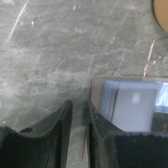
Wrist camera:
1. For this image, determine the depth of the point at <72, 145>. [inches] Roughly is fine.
It's roughly 7 in from the lens.
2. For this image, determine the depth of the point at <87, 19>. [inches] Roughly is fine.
It's roughly 5 in from the lens.
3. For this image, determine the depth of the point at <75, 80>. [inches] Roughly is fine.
It's roughly 6 in from the lens.
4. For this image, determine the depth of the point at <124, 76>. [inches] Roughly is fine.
It's roughly 6 in from the lens.
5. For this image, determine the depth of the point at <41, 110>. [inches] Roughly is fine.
It's roughly 6 in from the lens.
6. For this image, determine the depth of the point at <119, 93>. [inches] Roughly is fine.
It's roughly 6 in from the lens.
